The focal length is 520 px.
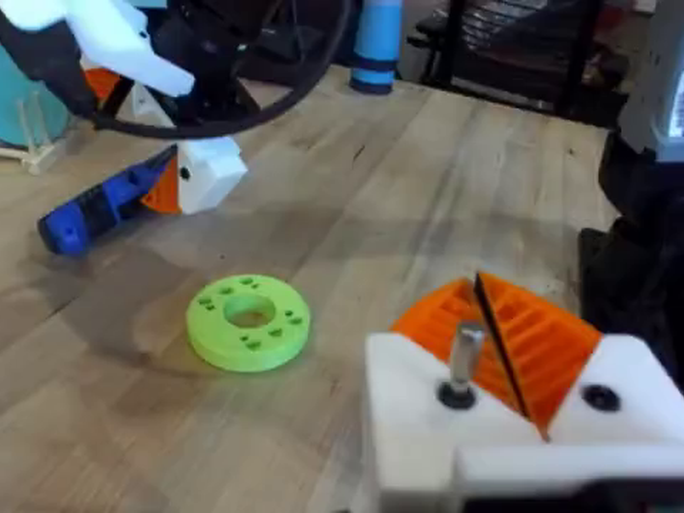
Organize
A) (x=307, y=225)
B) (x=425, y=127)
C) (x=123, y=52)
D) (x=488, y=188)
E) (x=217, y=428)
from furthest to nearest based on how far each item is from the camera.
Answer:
(x=425, y=127), (x=488, y=188), (x=307, y=225), (x=217, y=428), (x=123, y=52)

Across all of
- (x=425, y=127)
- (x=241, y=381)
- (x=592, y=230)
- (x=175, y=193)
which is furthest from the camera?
(x=425, y=127)

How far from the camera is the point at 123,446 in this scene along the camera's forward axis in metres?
0.30

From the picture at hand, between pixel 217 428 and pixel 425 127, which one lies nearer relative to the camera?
pixel 217 428

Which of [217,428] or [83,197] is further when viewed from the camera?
[83,197]

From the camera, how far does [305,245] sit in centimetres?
49.0

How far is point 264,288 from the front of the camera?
15.76 inches

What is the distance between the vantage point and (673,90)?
1.177 ft

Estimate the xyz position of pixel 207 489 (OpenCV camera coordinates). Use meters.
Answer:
(-0.075, 0.130, 0.289)

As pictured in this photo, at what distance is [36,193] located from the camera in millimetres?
507

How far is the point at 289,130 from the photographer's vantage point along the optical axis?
0.71m

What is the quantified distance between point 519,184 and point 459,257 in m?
0.21

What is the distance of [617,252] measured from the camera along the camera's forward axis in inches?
17.58

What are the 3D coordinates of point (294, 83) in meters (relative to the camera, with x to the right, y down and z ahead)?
(-0.076, -0.276, 0.831)

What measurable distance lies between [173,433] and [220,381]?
0.155 ft

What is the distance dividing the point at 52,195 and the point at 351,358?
341 millimetres

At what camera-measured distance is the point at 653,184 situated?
0.39m

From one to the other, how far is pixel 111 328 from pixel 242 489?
161 mm

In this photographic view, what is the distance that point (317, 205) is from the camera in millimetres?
554

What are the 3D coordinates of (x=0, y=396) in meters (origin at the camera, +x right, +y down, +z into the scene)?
(-0.210, 0.086, 0.321)

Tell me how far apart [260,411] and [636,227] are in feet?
1.09

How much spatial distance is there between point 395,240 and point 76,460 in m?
0.33

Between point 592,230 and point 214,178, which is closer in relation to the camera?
point 214,178
